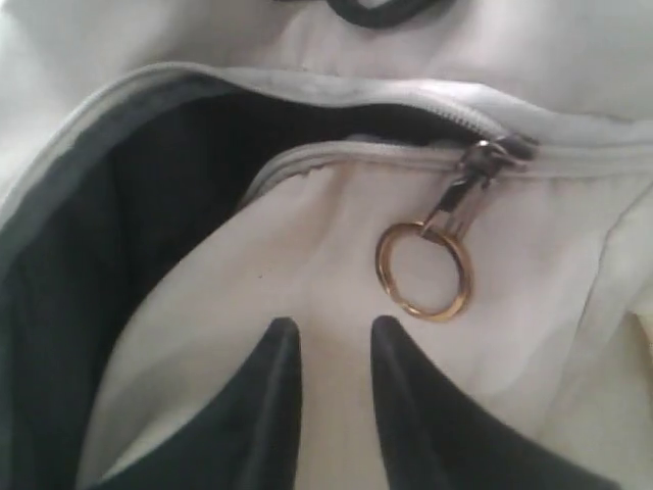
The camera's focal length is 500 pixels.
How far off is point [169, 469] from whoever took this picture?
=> 0.064 metres.
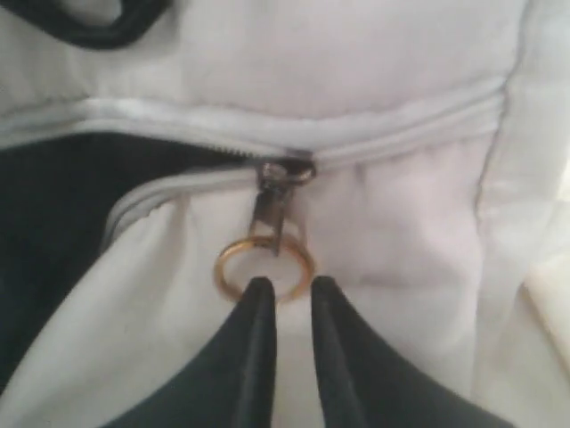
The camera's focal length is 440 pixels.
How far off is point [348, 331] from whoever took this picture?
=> 0.088 metres.
